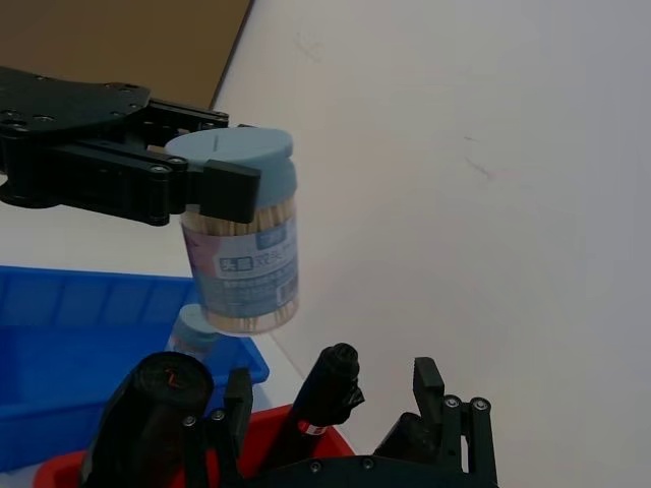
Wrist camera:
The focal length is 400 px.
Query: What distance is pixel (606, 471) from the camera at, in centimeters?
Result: 31.5 centimeters
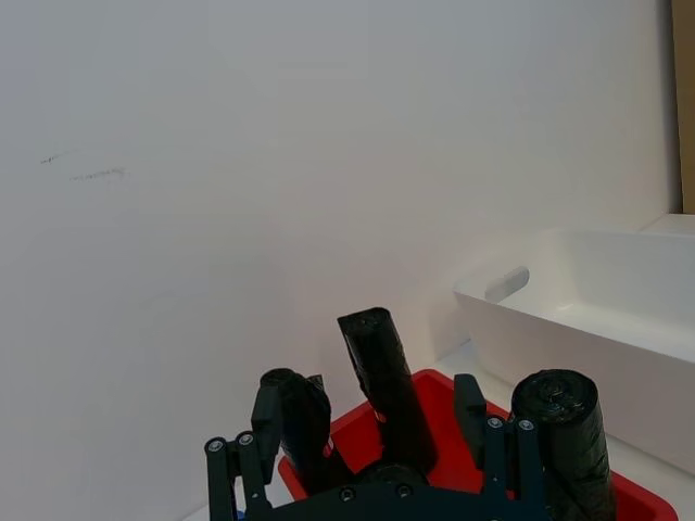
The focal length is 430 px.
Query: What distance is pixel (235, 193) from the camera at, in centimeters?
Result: 43.0 centimeters
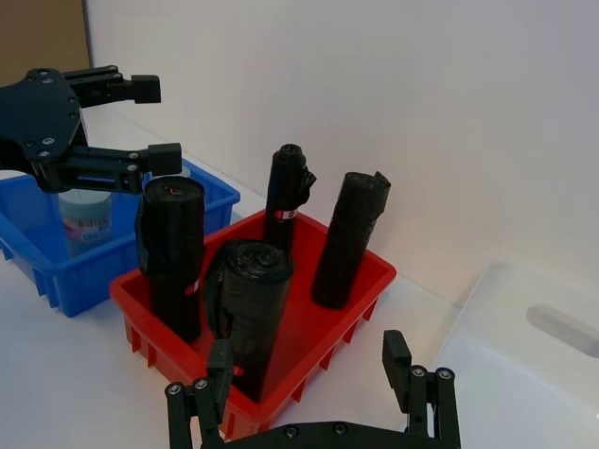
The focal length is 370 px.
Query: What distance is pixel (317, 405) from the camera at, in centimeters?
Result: 34.2 centimeters
